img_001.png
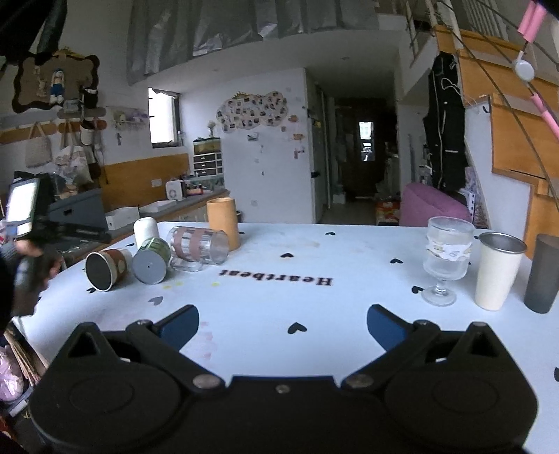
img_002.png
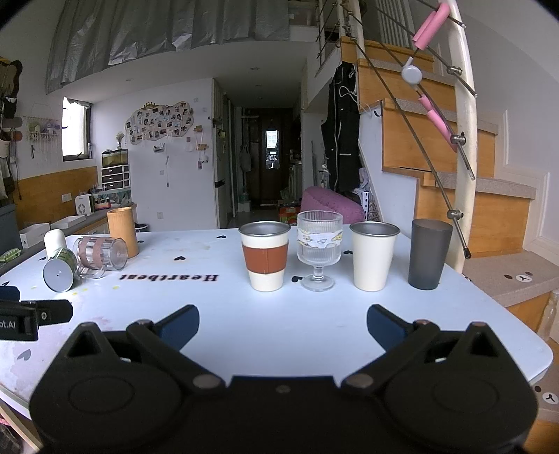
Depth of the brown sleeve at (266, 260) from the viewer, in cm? 39.1
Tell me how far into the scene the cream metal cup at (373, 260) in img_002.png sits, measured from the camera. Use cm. 38.1
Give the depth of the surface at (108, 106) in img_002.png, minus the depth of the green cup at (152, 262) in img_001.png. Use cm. 192.4
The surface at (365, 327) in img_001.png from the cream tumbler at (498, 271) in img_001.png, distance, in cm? 20.3
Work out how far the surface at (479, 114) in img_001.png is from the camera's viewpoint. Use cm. 60.7
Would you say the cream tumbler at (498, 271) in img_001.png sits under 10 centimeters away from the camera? No.
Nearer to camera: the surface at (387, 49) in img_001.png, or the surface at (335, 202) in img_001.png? surface at (387, 49) in img_001.png
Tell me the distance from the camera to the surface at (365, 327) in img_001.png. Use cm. 31.2
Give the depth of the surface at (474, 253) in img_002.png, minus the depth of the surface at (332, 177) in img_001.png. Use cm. -327.7
